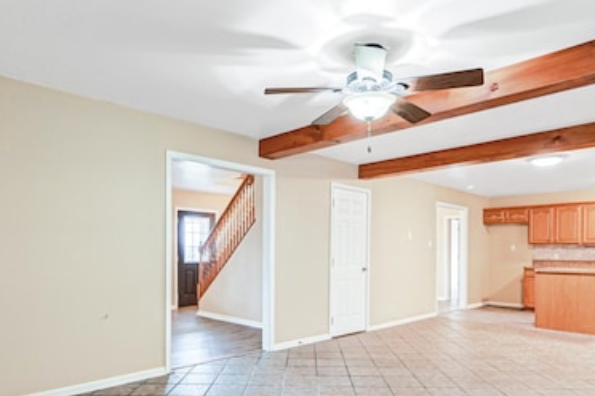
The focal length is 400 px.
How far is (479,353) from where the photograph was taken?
4651mm

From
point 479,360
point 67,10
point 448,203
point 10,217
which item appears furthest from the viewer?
point 448,203

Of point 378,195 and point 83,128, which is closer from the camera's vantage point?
point 83,128

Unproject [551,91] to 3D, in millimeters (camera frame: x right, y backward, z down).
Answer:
(1665, -2776, -668)

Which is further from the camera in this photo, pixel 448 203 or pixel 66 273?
pixel 448 203

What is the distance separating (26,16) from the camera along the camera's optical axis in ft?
7.94

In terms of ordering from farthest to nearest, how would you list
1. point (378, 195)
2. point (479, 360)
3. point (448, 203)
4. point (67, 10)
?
point (448, 203) > point (378, 195) > point (479, 360) > point (67, 10)

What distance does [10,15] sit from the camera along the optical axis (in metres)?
2.41

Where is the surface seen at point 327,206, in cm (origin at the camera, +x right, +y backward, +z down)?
(41, -558, 17)

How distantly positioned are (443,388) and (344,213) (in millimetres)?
2898

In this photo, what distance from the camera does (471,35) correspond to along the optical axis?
8.26 feet

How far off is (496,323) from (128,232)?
6.09m

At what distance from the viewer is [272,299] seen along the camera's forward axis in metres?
4.78

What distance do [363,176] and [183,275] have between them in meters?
4.83

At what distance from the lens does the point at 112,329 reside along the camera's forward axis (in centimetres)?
350

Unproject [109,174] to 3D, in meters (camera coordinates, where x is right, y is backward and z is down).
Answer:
(-1.67, -3.66, -0.17)

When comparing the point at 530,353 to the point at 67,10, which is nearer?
the point at 67,10

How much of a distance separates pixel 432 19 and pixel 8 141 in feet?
10.1

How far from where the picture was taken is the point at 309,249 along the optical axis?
5260mm

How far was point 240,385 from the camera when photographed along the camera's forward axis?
137 inches

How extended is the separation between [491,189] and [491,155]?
382cm

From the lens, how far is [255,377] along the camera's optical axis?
3.69 meters

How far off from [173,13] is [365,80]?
116cm
